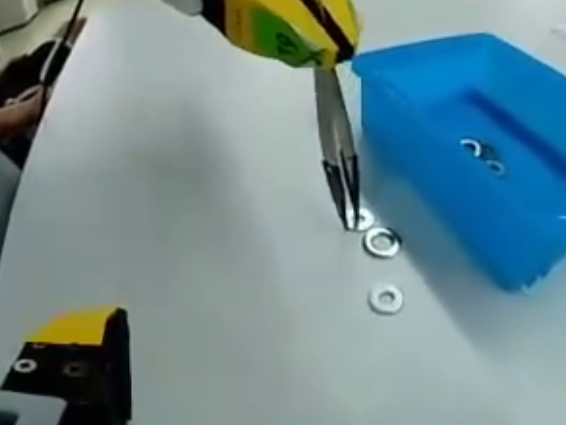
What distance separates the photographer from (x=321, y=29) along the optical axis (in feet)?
0.428

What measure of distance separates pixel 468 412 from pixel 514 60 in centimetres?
23.2

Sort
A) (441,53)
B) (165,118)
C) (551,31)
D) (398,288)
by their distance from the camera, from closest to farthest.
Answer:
(398,288) → (441,53) → (165,118) → (551,31)

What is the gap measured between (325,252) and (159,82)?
242mm

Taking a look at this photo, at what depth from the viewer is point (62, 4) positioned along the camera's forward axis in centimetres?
345.6

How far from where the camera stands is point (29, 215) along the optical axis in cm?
23.9

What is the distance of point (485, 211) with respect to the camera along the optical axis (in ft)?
0.542

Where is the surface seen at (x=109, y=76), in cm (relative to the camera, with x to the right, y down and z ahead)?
(-18.2, -12.7, 37.2)

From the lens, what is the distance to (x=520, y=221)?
0.467 feet

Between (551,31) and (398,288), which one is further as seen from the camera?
(551,31)

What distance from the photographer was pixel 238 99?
0.313 meters

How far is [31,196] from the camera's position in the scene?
253 millimetres

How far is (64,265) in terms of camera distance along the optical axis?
0.209 meters

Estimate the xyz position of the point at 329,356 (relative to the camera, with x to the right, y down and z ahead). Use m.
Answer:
(0.017, 0.061, 0.164)

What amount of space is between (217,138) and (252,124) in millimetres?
27

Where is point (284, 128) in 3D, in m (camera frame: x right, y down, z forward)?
(0.001, -0.058, 0.280)

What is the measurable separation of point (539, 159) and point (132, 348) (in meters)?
0.259

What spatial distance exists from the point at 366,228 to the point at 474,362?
89mm

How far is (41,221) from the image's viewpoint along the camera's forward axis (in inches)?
9.24

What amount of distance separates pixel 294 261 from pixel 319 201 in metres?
0.043

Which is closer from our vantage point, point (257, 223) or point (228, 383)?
point (228, 383)

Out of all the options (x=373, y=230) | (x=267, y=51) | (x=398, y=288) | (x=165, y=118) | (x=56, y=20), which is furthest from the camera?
(x=56, y=20)

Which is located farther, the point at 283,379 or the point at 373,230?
the point at 373,230
